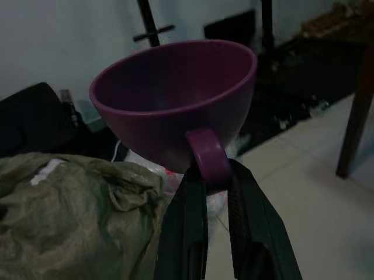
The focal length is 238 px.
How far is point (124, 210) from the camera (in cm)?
69.7
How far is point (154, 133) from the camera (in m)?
0.097
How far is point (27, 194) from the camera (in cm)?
64.7
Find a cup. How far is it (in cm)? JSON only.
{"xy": [175, 96], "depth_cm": 18.1}
